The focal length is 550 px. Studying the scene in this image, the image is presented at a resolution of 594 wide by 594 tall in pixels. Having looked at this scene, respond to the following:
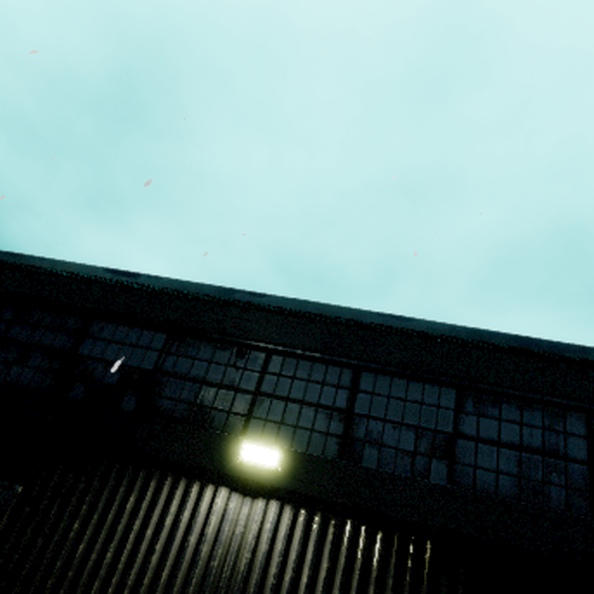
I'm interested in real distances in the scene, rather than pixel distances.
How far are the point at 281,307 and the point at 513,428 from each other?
10.6ft

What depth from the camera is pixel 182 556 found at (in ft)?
18.0

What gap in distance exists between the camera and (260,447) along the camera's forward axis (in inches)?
246

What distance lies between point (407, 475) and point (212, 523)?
7.63ft

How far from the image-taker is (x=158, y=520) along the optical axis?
5751 millimetres

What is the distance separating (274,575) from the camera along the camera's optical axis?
214 inches

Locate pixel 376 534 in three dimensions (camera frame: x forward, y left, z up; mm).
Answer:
(5800, -851, -2513)

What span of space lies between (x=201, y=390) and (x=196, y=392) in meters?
0.07

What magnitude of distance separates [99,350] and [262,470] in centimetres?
300

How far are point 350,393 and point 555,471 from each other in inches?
94.6

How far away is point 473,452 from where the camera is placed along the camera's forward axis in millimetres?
6680

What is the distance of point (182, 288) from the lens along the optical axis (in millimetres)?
7978

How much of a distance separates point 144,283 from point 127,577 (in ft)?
13.8

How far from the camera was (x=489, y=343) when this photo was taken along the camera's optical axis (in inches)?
294

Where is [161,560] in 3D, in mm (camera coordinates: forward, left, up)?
(5456, 1420, -2793)

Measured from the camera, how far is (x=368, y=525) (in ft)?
19.2

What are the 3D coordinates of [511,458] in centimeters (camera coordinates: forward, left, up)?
(666, -244, -187)

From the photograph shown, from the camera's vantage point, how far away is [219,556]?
5.52m
